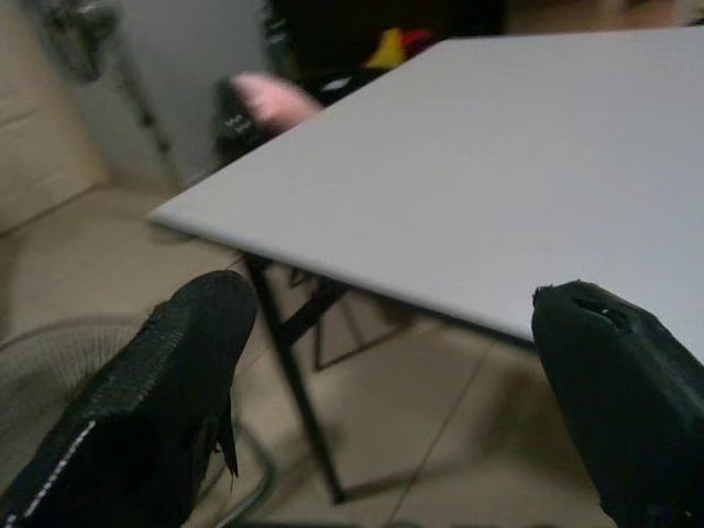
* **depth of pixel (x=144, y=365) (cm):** 6.3
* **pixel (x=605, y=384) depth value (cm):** 7.3
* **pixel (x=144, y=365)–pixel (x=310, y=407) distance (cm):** 64.4
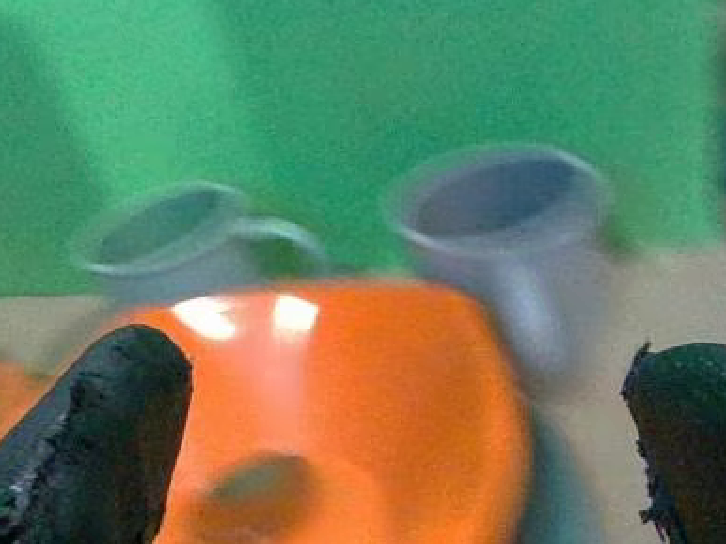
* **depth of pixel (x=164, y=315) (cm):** 32.0
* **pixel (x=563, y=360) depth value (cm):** 29.7
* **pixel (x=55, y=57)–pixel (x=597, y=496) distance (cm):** 34.9
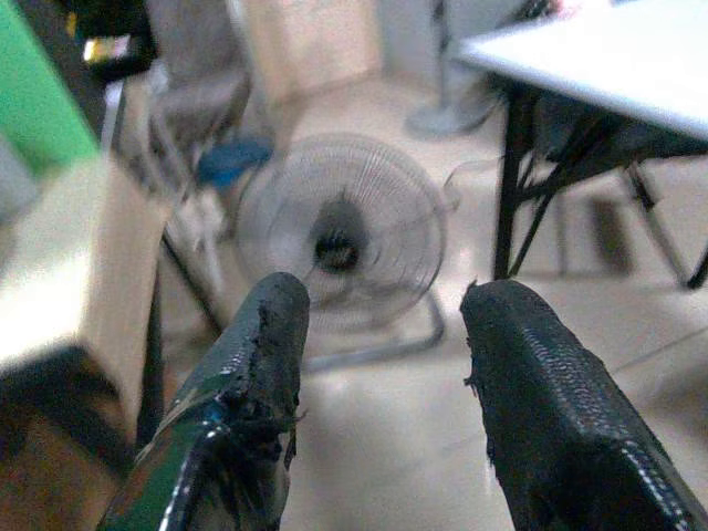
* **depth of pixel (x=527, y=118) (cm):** 61.2
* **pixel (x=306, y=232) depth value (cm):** 91.6
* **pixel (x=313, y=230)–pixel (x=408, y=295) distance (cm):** 25.3
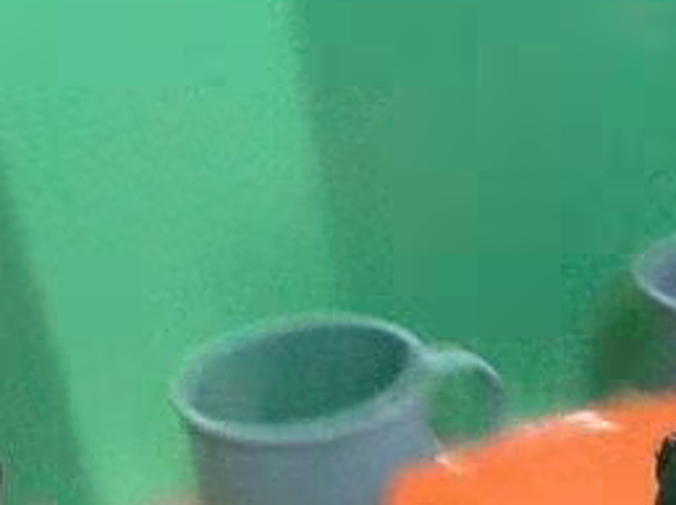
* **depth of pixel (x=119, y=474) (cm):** 42.0
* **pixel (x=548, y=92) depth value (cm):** 41.3
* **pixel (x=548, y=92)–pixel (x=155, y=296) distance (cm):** 16.5
